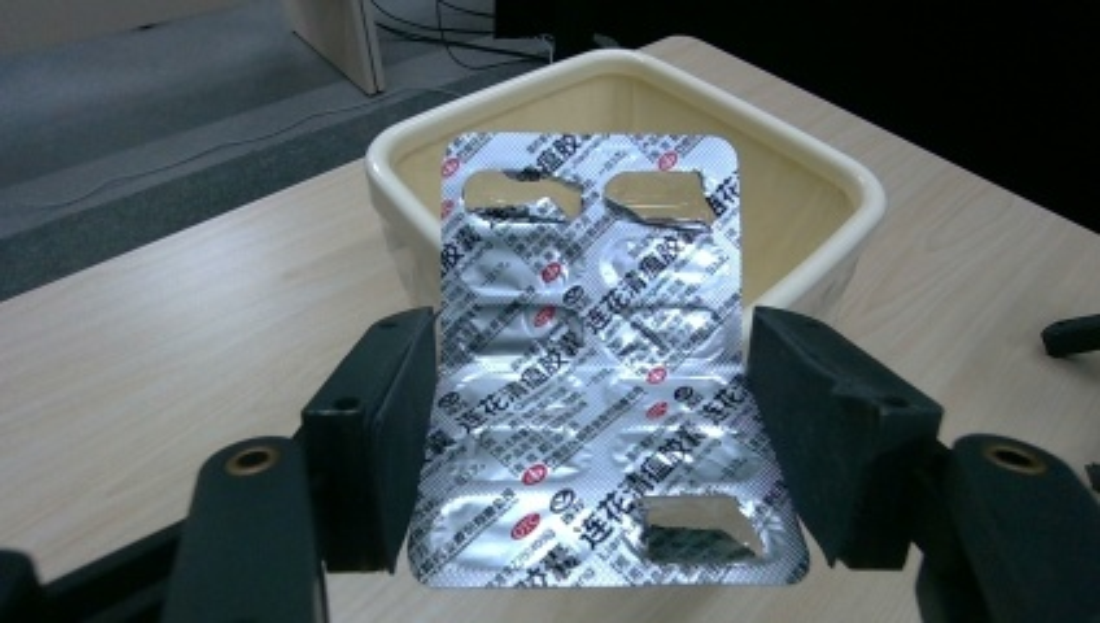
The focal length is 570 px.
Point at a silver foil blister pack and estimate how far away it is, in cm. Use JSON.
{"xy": [600, 481], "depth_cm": 8.9}
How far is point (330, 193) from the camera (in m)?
0.423
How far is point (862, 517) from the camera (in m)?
0.071
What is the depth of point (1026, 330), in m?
0.374
